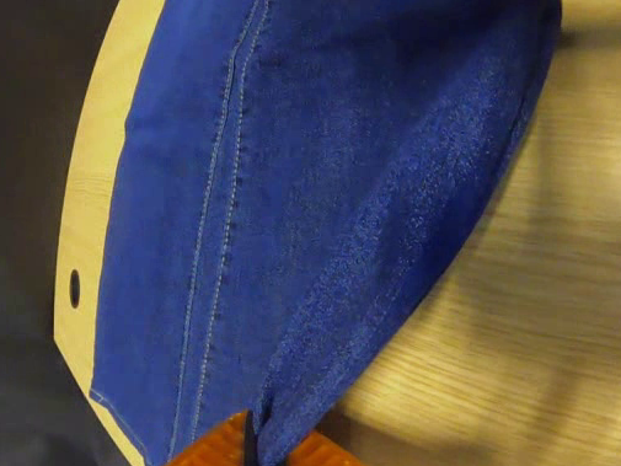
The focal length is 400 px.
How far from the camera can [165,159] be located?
0.963ft

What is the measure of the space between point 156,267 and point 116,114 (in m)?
0.304

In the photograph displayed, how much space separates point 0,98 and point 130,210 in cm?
44.6

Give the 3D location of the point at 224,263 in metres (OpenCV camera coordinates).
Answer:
(-0.050, 0.020, 0.223)

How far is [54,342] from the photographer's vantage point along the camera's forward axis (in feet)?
2.084

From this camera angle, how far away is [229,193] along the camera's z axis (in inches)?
8.89

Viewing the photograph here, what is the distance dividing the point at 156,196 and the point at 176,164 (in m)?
0.039

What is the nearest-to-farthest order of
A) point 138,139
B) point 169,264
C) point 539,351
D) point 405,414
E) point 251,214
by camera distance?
point 539,351 < point 405,414 < point 251,214 < point 169,264 < point 138,139

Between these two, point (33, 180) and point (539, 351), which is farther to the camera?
point (33, 180)

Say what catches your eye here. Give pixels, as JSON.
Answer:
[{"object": "jeans", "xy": [311, 135]}]

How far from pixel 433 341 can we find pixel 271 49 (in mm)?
193

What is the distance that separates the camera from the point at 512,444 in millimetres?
106

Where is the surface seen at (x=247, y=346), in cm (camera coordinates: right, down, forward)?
(-3.2, 6.8, 19.9)

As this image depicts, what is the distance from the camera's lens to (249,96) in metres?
0.221

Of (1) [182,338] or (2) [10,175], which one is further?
(2) [10,175]

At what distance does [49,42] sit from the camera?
20.38 inches

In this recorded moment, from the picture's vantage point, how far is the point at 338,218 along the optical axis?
168 millimetres

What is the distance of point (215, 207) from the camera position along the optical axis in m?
0.234
